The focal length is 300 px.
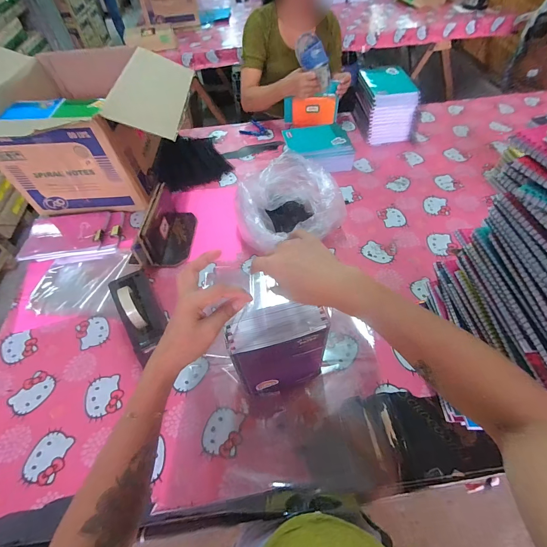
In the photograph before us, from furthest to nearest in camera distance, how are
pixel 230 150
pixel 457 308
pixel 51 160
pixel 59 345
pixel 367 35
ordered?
pixel 367 35 > pixel 230 150 > pixel 51 160 > pixel 59 345 > pixel 457 308

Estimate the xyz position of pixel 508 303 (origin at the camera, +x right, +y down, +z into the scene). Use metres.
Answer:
(0.297, 0.038, 0.375)

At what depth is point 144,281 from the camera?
0.670 metres

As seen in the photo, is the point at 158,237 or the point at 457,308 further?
the point at 158,237

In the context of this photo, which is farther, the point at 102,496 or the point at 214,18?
the point at 214,18

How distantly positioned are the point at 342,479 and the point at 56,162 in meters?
1.030

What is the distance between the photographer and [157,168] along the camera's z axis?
101.5cm

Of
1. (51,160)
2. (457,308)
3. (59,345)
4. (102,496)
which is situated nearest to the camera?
(102,496)

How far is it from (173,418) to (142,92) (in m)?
0.822

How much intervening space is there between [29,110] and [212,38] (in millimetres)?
1543

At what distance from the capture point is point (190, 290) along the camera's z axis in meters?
0.385

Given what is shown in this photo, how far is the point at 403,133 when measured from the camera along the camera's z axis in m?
1.078

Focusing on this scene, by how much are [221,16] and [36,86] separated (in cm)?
183.9

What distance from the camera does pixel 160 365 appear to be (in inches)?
13.65

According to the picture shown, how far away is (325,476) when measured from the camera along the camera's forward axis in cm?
52.7

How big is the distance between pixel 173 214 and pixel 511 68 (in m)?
2.536

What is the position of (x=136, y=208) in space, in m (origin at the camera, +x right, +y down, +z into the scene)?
(-0.441, -0.210, 0.959)

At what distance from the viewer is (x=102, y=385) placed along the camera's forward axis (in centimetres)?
62.7

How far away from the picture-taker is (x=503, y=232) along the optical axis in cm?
36.3

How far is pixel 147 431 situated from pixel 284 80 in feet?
3.743

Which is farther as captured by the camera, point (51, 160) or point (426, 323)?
point (51, 160)

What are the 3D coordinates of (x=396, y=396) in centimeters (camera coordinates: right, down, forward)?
(24.2, 24.2, 58.4)

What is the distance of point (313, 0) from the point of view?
44.41 inches
